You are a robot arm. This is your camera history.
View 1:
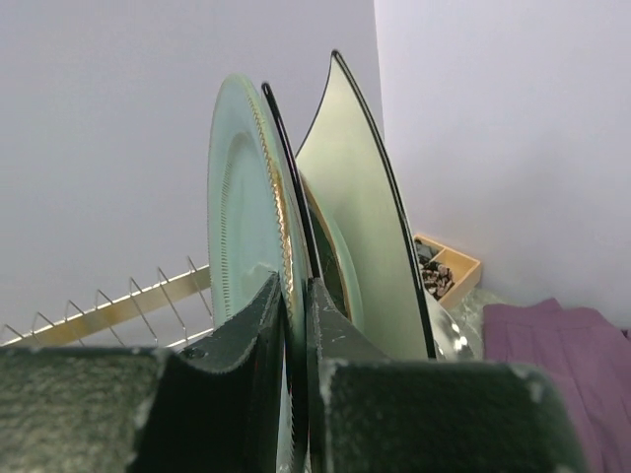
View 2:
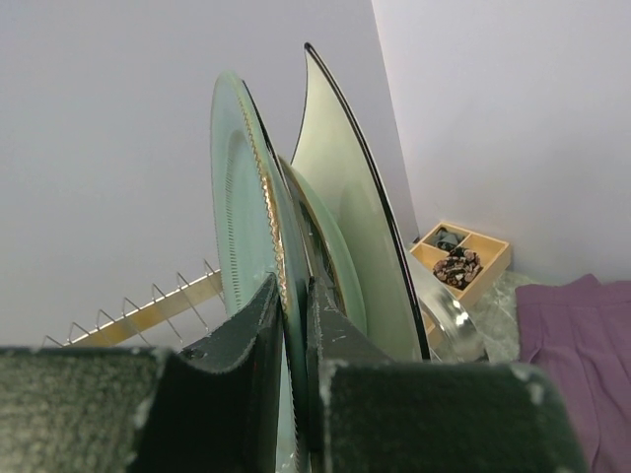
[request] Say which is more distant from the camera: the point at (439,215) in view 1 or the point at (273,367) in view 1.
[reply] The point at (439,215) in view 1 sits farther back.
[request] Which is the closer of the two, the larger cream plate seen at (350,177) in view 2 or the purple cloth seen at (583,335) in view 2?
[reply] The larger cream plate, I think.
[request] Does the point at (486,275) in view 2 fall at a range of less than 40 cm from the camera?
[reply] no
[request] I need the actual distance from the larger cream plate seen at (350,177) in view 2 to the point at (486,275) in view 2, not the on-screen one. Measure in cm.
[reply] I'd say 58.3 cm.
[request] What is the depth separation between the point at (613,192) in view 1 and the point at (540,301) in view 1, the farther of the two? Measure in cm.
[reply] I'd say 18.5 cm.
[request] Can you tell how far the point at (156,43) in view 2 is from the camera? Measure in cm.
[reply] Somewhere near 46.0 cm.
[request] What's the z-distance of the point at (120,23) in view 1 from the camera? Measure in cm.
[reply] Around 41.2 cm.
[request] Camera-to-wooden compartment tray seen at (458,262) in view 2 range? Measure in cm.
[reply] Maybe 73.0 cm.
